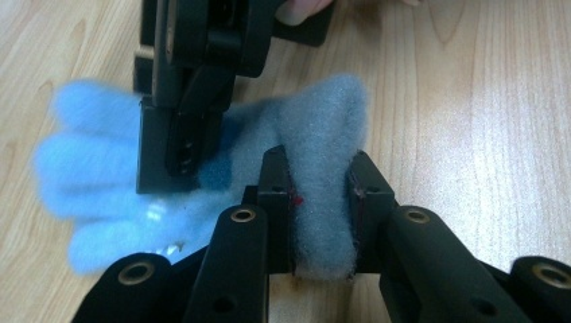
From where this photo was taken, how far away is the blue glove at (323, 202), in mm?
About 81 millimeters.
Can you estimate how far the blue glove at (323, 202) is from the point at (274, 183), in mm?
About 15 millimeters.
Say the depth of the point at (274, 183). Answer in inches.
About 3.0 inches.
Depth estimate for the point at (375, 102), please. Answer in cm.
About 12.7 centimeters.
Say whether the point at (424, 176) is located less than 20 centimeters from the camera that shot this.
Yes.
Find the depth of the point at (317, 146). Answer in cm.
About 8.7 centimeters.
